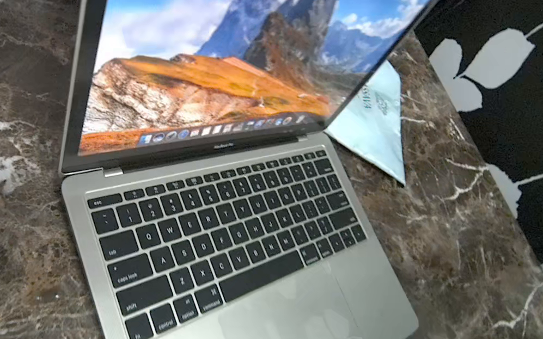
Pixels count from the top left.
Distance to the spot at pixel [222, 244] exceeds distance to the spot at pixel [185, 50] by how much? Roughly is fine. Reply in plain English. The spot at pixel [222, 244] sits deeper in the scene than the spot at pixel [185, 50], by 80 mm.
